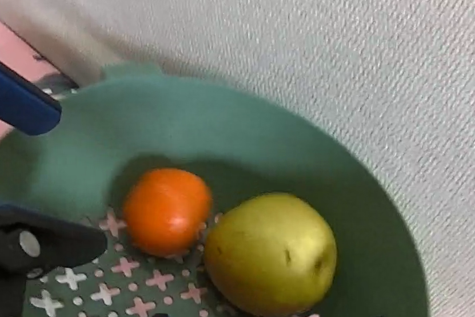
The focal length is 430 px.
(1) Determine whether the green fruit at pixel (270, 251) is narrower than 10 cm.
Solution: Yes
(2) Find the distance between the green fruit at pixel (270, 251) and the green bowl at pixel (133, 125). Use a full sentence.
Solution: Taking depth into account, the green fruit at pixel (270, 251) and the green bowl at pixel (133, 125) are 8.8 cm apart.
